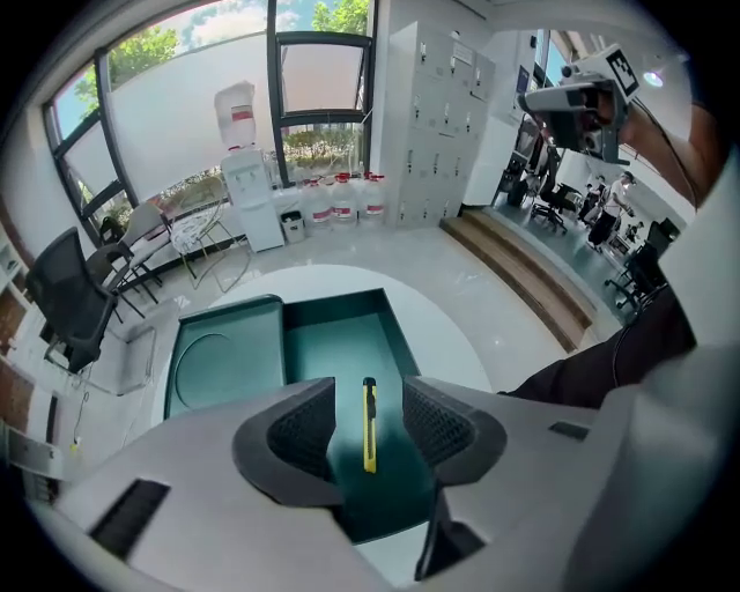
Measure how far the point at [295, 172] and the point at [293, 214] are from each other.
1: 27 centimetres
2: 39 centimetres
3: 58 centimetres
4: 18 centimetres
3
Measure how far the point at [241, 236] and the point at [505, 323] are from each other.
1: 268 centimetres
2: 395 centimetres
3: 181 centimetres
1
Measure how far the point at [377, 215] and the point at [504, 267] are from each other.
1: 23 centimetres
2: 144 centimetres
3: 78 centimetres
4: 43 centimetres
2
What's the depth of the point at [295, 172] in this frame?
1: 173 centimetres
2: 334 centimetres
1
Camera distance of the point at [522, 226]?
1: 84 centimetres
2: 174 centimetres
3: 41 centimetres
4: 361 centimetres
2
